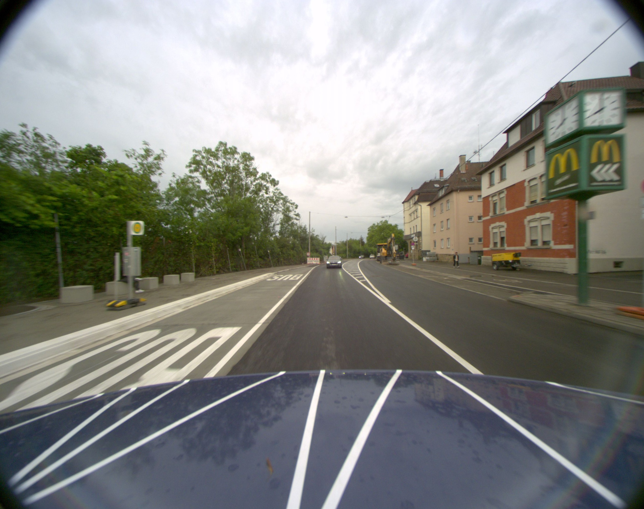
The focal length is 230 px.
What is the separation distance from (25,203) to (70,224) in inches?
62.4

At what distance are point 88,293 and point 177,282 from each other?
4.44 meters

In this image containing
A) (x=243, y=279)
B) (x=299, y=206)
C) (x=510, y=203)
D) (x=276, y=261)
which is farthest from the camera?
(x=299, y=206)

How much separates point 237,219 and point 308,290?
14.6 metres

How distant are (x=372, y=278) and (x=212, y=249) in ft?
41.6

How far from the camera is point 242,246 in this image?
2517 cm

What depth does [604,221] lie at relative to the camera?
13.9 m

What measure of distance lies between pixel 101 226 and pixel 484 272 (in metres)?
23.7

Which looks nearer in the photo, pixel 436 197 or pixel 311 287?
pixel 311 287

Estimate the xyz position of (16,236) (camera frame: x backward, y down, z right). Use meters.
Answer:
(-7.37, -0.67, -9.99)

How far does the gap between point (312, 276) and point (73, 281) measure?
1274cm

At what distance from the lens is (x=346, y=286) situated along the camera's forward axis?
11529 millimetres

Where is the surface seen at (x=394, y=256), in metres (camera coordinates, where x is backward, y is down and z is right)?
(-31.48, -0.01, 9.93)

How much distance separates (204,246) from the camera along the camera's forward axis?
56.4 feet

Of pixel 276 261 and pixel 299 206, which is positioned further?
pixel 299 206

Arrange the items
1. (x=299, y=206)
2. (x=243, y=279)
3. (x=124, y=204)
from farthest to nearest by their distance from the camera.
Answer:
(x=299, y=206), (x=243, y=279), (x=124, y=204)

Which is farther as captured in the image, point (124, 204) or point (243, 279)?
point (243, 279)

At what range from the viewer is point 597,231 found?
45.7 feet

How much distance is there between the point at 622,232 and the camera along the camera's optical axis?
540 inches

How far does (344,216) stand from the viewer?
3685 cm

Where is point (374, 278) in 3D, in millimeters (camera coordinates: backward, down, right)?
(-14769, 1409, 3334)

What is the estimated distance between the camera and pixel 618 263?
45.6 feet

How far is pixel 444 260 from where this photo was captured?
34442 mm
